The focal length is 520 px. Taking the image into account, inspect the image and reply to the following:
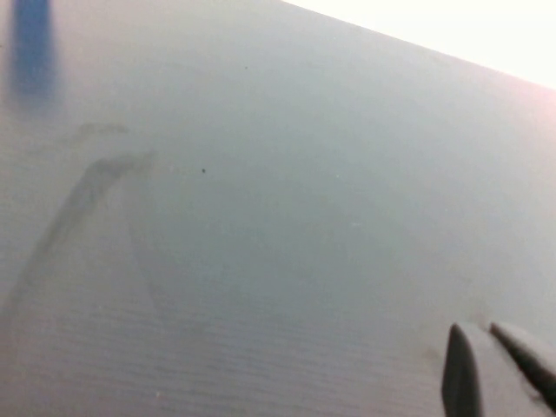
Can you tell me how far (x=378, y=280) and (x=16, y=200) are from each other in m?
0.181

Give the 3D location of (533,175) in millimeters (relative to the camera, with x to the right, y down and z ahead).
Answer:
(209, -31, 421)

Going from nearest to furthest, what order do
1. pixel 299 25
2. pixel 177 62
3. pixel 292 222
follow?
pixel 292 222 → pixel 177 62 → pixel 299 25

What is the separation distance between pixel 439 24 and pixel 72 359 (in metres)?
0.522

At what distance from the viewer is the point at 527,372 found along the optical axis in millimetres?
92

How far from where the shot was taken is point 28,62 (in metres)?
0.331

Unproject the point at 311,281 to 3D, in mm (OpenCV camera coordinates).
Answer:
(20, 34, 260)

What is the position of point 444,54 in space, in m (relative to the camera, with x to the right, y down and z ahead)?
(0.188, -0.174, 0.575)

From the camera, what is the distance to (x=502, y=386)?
0.087 metres

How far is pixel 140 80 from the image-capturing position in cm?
35.3

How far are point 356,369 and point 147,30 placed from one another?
30.8cm

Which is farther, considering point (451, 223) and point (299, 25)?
point (299, 25)

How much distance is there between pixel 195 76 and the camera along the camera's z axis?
38.1 centimetres

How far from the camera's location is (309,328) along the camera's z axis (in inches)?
9.38

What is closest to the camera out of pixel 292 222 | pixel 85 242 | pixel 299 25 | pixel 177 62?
pixel 85 242

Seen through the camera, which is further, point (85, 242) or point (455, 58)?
point (455, 58)

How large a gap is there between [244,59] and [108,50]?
10.8cm

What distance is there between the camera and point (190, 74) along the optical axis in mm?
381

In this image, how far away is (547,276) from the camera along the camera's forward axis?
322mm

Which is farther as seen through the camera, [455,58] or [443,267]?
[455,58]

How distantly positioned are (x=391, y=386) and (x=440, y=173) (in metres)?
0.197

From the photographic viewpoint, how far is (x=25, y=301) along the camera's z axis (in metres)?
0.206

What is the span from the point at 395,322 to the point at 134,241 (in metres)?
0.132
